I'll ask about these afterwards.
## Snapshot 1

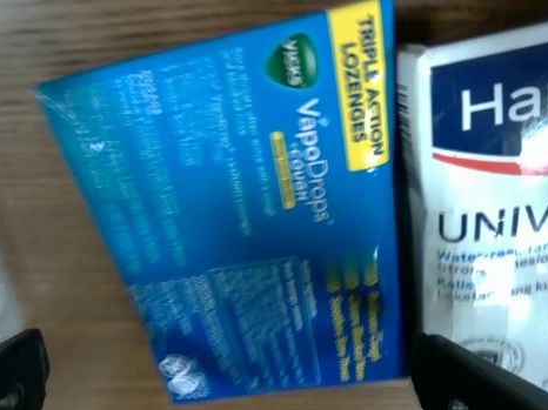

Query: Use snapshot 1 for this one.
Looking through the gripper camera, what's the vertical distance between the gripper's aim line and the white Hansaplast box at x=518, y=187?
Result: up by 4.1 centimetres
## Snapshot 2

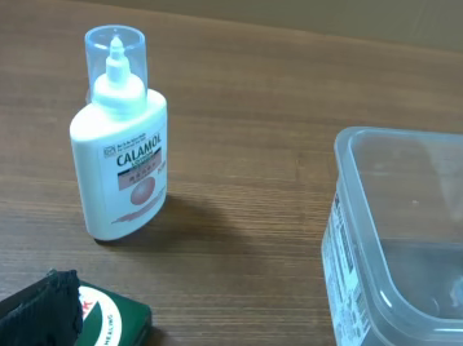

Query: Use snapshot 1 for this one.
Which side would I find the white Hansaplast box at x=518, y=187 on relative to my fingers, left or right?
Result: right
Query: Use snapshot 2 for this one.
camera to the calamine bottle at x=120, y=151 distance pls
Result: 23.6 centimetres
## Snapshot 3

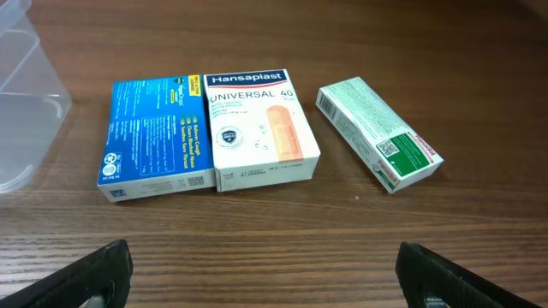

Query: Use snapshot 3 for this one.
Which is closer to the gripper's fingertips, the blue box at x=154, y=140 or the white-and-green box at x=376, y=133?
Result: the blue box
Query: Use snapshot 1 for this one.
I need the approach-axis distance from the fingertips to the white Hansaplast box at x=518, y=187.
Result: 0.6 centimetres
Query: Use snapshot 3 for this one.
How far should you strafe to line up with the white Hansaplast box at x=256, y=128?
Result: left by 1.3 centimetres
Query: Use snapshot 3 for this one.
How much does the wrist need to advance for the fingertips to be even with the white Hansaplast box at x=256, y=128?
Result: 13.4 centimetres
